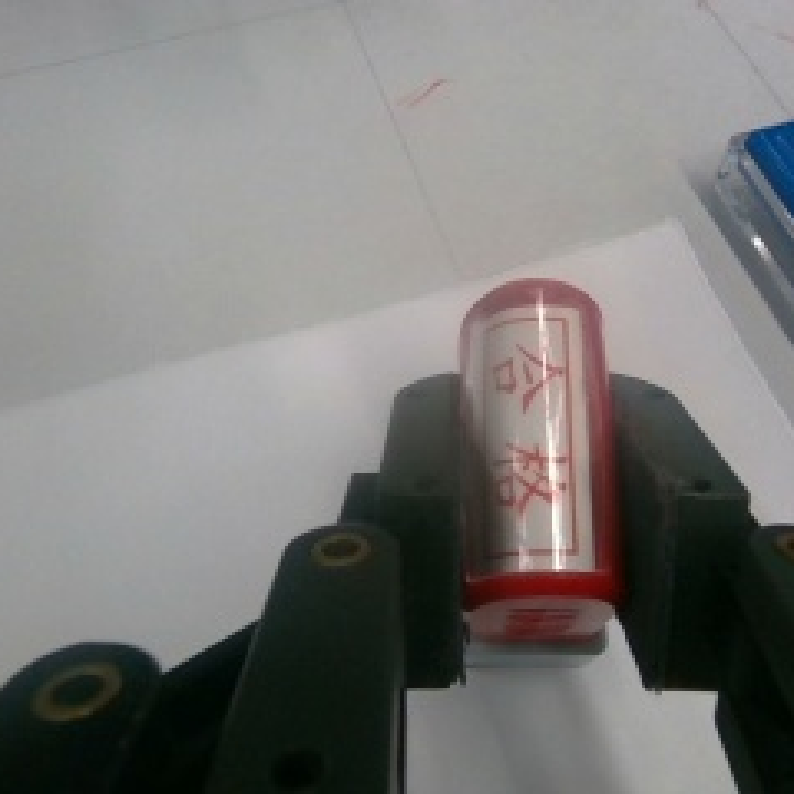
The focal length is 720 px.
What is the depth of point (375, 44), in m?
0.185
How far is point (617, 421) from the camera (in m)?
0.088
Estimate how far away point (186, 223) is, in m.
0.159
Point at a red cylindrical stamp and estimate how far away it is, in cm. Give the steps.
Pixel: (537, 405)
Edges: (529, 282), (546, 639)
Size in the image = √((546 − 529)² + (639 − 282)²) = 357 px
True size ≈ 4.4 cm
Depth = focal length × true size ÷ size in the image = 720 × 4.4 ÷ 357 = 8.9 cm
